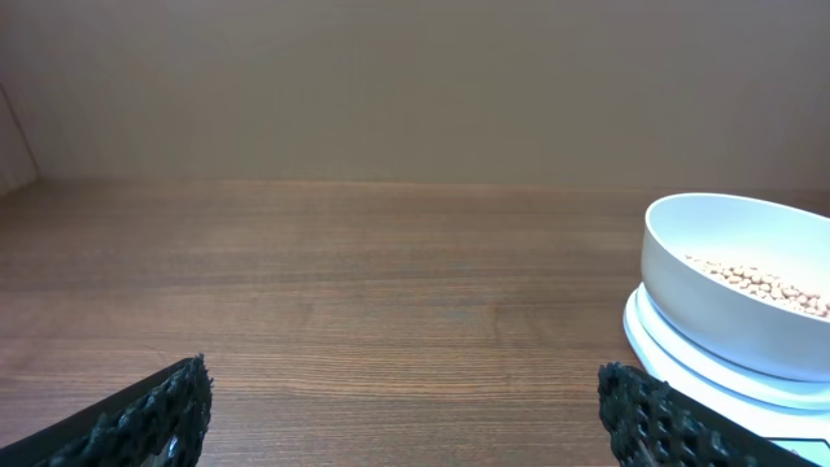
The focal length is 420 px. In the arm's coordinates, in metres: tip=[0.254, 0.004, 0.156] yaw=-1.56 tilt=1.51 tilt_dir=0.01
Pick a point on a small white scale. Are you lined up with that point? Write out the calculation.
Small white scale: at (780, 407)
Spot straight below the gripper: below the picture
Offset right in the picture ~ 0.231 m
Offset up in the picture ~ 0.108 m
Picture right, in the arm's axes = (cos(yaw), sin(yaw)) = (cos(-1.56), sin(-1.56)) = (0.011, -1.000)
Picture up, in the arm's axes = (-sin(yaw), cos(yaw)) = (1.000, 0.011)
Move = offset right * picture right + offset up * picture up = 0.231 * (0.011, -1.000) + 0.108 * (1.000, 0.011) = (0.111, -0.230) m
Goal = tip + move = (0.254, 0.004) + (0.111, -0.230) = (0.365, -0.226) m
Distance to move = sqrt(0.111**2 + (-0.230)**2) = 0.255 m
Lined up (within 0.02 m)? 0.255 >= 0.02, so no
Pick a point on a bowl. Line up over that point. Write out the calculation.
Bowl: at (730, 228)
Spot straight below the gripper: below the picture
Offset right in the picture ~ 0.269 m
Offset up in the picture ~ 0.244 m
Picture right, in the arm's axes = (cos(yaw), sin(yaw)) = (cos(-1.56), sin(-1.56)) = (0.011, -1.000)
Picture up, in the arm's axes = (-sin(yaw), cos(yaw)) = (1.000, 0.011)
Move = offset right * picture right + offset up * picture up = 0.269 * (0.011, -1.000) + 0.244 * (1.000, 0.011) = (0.247, -0.266) m
Goal = tip + move = (0.254, 0.004) + (0.247, -0.266) = (0.501, -0.262) m
Distance to move = sqrt(0.247**2 + (-0.266)**2) = 0.363 m
Already lined up (within 0.02 m)? 0.363 >= 0.02, so no
